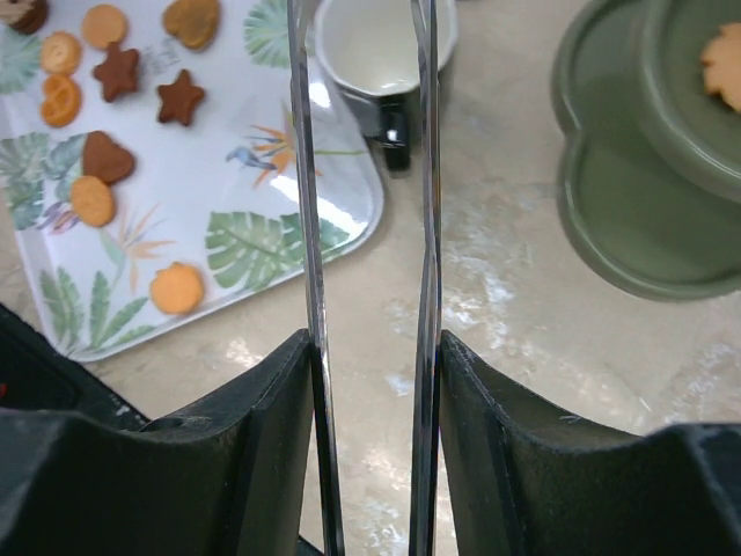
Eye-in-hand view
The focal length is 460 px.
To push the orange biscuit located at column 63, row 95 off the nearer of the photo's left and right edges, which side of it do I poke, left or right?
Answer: right
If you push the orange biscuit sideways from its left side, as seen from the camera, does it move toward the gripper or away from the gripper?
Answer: toward the gripper
